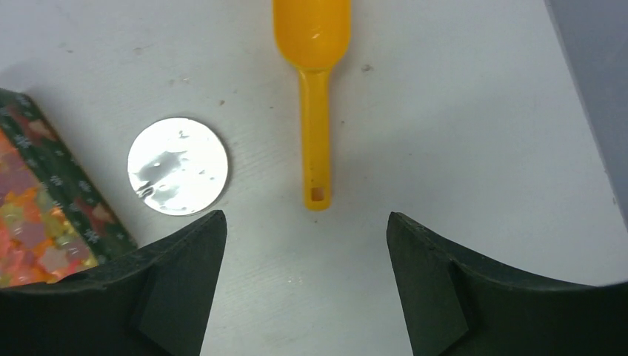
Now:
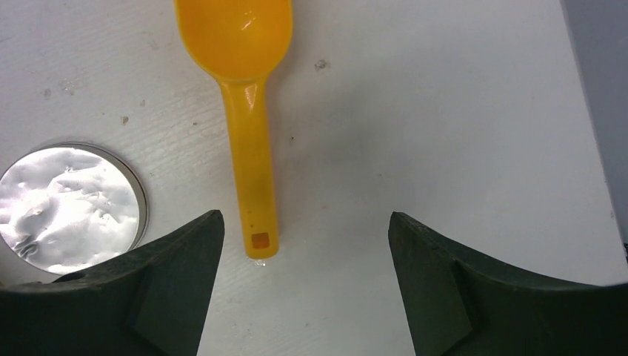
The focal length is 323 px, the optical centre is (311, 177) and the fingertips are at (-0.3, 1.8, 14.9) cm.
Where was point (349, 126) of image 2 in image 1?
[386, 115]
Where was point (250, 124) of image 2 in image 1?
[317, 103]
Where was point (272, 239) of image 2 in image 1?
[325, 195]
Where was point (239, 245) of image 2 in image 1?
[297, 203]
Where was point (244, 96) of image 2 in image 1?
[315, 81]
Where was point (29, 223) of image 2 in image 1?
[149, 172]
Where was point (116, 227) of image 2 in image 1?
[209, 181]
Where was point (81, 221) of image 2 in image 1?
[184, 174]
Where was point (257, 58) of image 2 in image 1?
[325, 55]
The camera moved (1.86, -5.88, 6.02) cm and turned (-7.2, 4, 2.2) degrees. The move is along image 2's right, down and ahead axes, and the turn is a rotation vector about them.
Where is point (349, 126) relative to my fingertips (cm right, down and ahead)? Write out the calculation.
Match in image 1: (386, 115)
Lens distortion: small
Corrected for the turn = (386, 115) rotated by (7.2, -4, -2.2) degrees = (361, 70)
Disparity in y = 70 - 126 = -56 px
Pixels from centre = 70 - 177 = -107 px
Depth = (focal length * move down - pixels from centre * move ahead) / disparity = (323 * (-5.88) - (-107) * 6.02) / (-56) = (-1899.24 - (-644.14)) / (-56) = -1255.1 / (-56) = 22.4 cm
Right of the camera = (x - centre x) * depth / focal length = (349 - 311) * 22.4 / 323 = 2.6 cm
Down from the camera = (y - centre y) * depth / focal length = (126 - 177) * 22.4 / 323 = -3.5 cm
From the fingertips = (right, down, depth) - fingertips = (2.6, -3.5, 22.4) - (-0.3, 1.8, 14.9) = (2.9, -5.3, 7.5) cm
Between the fingers? no
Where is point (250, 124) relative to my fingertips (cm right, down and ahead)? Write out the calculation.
Match in image 1: (317, 103)
Lens distortion: small
Corrected for the turn = (317, 103) rotated by (7.2, -4, -2.2) degrees = (290, 59)
Disparity in y = 59 - 124 = -65 px
Pixels from centre = 59 - 177 = -118 px
Depth = (focal length * move down - pixels from centre * move ahead) / disparity = (323 * (-5.88) - (-118) * 6.02) / (-65) = (-1899.24 - (-710.36)) / (-65) = -1188.88 / (-65) = 18.3 cm
Right of the camera = (x - centre x) * depth / focal length = (250 - 311) * 18.3 / 323 = -3.5 cm
Down from the camera = (y - centre y) * depth / focal length = (124 - 177) * 18.3 / 323 = -3.0 cm
From the fingertips = (right, down, depth) - fingertips = (-3.5, -3.0, 18.3) - (-0.3, 1.8, 14.9) = (-3.2, -4.8, 3.4) cm
Between the fingers? no
